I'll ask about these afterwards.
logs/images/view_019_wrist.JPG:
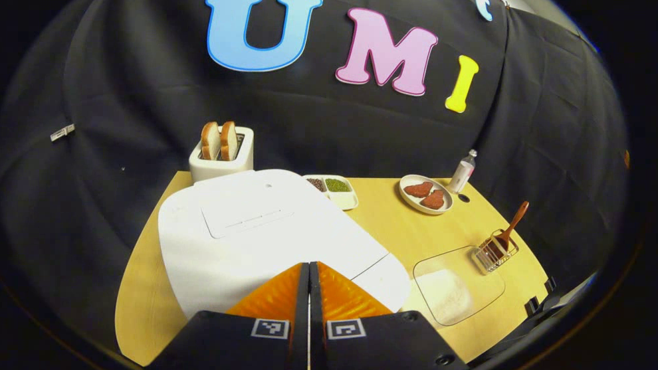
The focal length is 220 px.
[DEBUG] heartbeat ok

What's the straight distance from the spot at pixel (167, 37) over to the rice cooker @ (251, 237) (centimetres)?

63.7cm

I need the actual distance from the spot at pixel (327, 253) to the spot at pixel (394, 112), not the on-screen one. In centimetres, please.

63.3cm

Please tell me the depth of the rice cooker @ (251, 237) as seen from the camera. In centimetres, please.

19.3cm

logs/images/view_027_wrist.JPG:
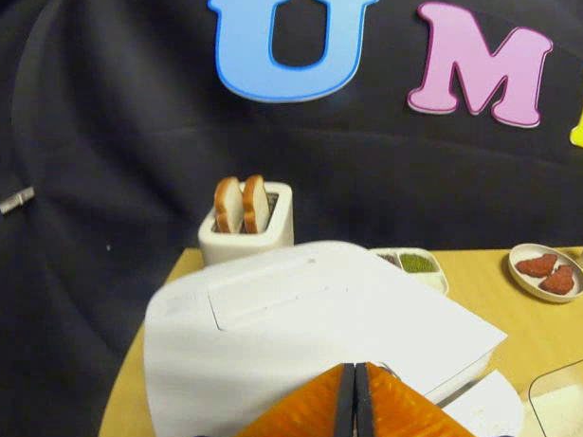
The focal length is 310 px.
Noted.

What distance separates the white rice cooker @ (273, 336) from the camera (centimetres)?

19.0cm

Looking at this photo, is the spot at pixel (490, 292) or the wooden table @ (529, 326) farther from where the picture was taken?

the spot at pixel (490, 292)

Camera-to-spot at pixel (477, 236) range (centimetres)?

66.0cm

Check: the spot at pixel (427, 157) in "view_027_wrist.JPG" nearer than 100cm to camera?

yes

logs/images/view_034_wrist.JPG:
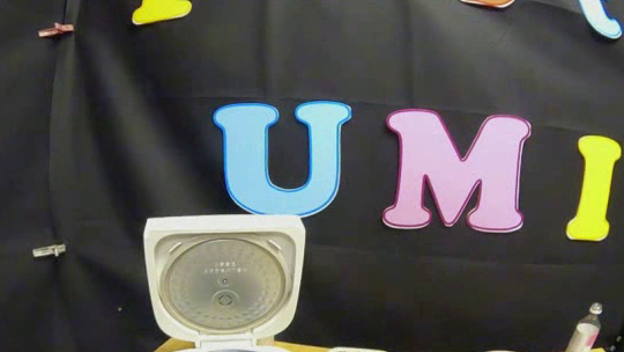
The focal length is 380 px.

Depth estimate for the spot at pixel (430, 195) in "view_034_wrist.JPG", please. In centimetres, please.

82.8cm

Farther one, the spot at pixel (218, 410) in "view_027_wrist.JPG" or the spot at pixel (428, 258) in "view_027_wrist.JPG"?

the spot at pixel (428, 258) in "view_027_wrist.JPG"

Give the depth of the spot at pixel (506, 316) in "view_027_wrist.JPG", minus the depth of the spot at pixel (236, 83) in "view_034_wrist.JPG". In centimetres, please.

-45.9cm

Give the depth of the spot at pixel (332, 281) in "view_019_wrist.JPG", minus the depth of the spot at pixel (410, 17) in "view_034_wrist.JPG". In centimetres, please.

-68.4cm

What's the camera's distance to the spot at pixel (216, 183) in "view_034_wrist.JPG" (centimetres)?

89.9cm

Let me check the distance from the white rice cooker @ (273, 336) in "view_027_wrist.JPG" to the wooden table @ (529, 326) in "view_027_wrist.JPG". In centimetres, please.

48.3cm

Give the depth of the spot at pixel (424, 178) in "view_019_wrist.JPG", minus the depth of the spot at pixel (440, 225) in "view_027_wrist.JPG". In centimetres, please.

10.8cm

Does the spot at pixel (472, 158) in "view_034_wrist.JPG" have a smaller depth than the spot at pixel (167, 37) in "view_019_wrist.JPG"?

no

